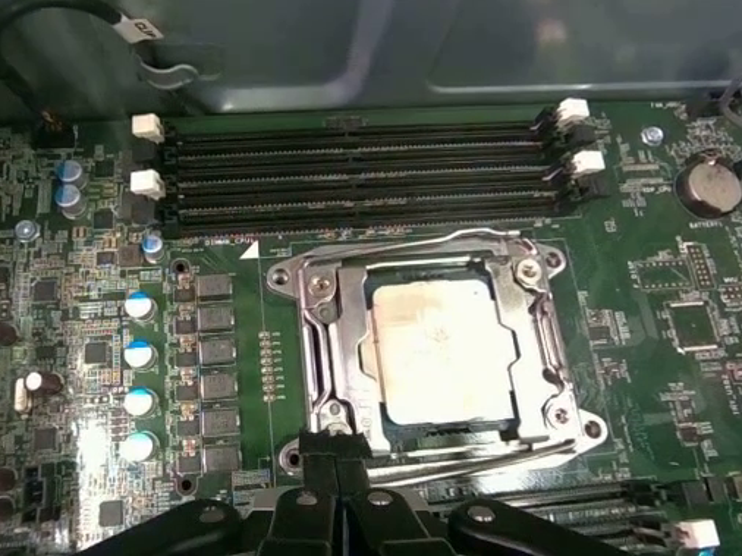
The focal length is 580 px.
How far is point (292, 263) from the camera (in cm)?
19.4
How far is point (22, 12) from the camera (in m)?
0.15
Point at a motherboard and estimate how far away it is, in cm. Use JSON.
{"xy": [52, 304], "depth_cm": 18.6}
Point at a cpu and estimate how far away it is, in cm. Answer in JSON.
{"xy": [439, 345], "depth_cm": 18.2}
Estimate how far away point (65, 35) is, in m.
0.17
